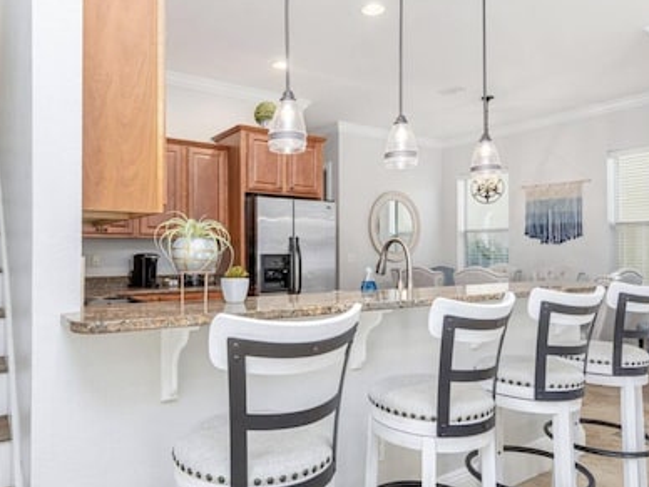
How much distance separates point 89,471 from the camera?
1.45 m

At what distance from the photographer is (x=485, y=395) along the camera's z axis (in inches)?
68.7

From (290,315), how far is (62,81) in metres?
0.94

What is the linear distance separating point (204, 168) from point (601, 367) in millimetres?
3763

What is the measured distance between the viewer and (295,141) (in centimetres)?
225

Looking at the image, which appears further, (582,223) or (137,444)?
(582,223)

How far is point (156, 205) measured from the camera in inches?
63.7

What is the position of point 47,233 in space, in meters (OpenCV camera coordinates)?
(-0.79, -0.03, 1.38)

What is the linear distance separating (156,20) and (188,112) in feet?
11.9

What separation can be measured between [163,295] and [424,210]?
454 centimetres

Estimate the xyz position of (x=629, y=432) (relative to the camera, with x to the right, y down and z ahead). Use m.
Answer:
(1.44, 0.90, 2.45)

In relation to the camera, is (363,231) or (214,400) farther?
(363,231)

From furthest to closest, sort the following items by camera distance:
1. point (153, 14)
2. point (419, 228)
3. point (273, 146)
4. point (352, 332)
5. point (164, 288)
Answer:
point (419, 228), point (164, 288), point (273, 146), point (153, 14), point (352, 332)

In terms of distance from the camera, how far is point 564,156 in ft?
21.4

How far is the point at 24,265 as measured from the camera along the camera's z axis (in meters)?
1.60

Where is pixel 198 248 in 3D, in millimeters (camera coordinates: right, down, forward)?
(-402, 17, 1556)

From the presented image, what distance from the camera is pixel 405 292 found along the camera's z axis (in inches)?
89.3

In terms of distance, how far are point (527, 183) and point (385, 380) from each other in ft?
18.7

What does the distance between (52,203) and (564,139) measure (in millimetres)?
6502

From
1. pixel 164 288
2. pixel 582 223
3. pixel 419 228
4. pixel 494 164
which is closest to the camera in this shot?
pixel 494 164

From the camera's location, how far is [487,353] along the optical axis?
8.32 feet

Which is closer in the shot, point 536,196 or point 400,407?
point 400,407

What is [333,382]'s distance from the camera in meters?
2.00
